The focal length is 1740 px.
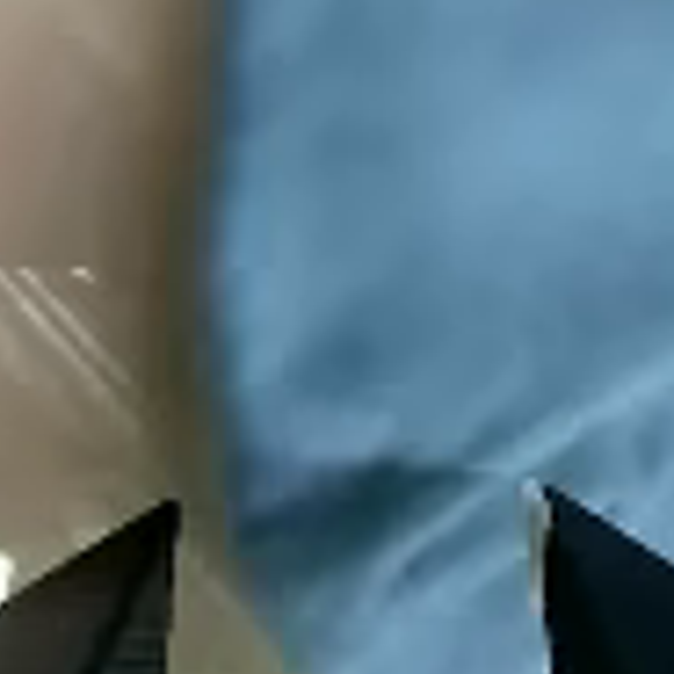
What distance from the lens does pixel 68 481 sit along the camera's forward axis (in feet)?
0.692

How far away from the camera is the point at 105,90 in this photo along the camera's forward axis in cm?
18.4

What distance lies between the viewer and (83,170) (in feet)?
0.618

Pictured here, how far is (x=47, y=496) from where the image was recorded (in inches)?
8.29

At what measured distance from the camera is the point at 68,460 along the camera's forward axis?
20.9cm

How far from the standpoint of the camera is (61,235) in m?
0.191

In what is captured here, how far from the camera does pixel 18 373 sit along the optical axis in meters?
0.198

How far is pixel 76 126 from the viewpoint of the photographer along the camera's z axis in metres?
0.185
